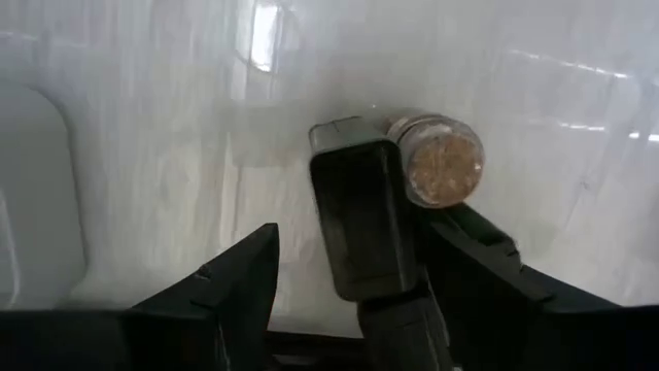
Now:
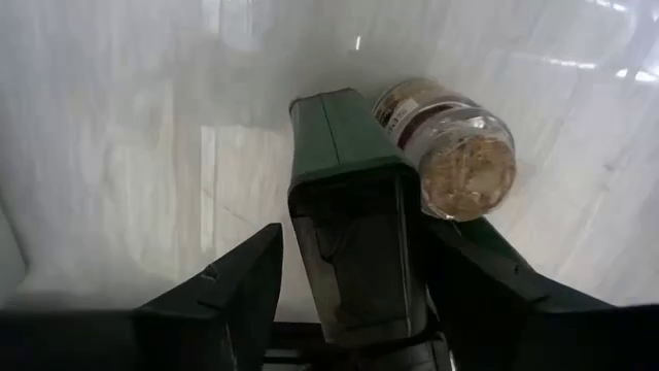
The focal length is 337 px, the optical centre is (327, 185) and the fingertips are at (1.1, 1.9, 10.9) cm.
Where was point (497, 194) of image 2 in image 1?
[469, 180]
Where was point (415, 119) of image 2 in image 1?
[404, 130]
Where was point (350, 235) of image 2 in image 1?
[354, 196]
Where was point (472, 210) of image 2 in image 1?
[451, 196]
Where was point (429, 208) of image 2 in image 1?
[418, 196]
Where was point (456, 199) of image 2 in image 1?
[438, 186]
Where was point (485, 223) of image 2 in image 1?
[468, 210]
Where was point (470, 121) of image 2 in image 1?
[442, 126]
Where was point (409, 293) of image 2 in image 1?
[400, 251]
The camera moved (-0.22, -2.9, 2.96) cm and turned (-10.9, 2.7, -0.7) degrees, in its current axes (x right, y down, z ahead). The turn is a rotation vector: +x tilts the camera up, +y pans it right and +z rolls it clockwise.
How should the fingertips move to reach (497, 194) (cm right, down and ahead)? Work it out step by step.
Match in image 1: (469, 180)
Lens distortion: small
Without the rotation = (469, 180) rotated by (10.9, -2.7, 0.7) degrees = (454, 117)
Shift in y = 117 - 194 = -77 px
Pixels from centre = 117 - 185 = -68 px
Depth = (focal length * move down - pixels from centre * move ahead) / shift = (337 * (-2.9) - (-68) * 2.96) / (-77) = (-977.3 - (-201.28)) / (-77) = -776.02 / (-77) = 10.1 cm
Right of the camera = (x - centre x) * depth / focal length = (497 - 327) * 10.1 / 337 = 5.1 cm
Down from the camera = (y - centre y) * depth / focal length = (194 - 185) * 10.1 / 337 = 0.3 cm
Offset = (right, down, depth) - fingertips = (5.1, 0.3, 10.1) - (1.1, 1.9, 10.9) = (4.0, -1.6, -0.8) cm
Is that point where the fingertips would close? maybe
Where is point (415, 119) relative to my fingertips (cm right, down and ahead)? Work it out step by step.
Match in image 1: (404, 130)
Lens distortion: small
Without the rotation = (404, 130) rotated by (10.9, -2.7, 0.7) degrees = (392, 63)
Shift in y = 63 - 119 = -56 px
Pixels from centre = 63 - 185 = -122 px
Depth = (focal length * move down - pixels from centre * move ahead) / shift = (337 * (-2.9) - (-122) * 2.96) / (-56) = (-977.3 - (-361.12)) / (-56) = -616.18 / (-56) = 11.0 cm
Right of the camera = (x - centre x) * depth / focal length = (415 - 327) * 11.0 / 337 = 2.9 cm
Down from the camera = (y - centre y) * depth / focal length = (119 - 185) * 11.0 / 337 = -2.2 cm
Offset = (right, down, depth) - fingertips = (2.9, -2.2, 11.0) - (1.1, 1.9, 10.9) = (1.8, -4.1, 0.1) cm
Is that point where the fingertips would close? no
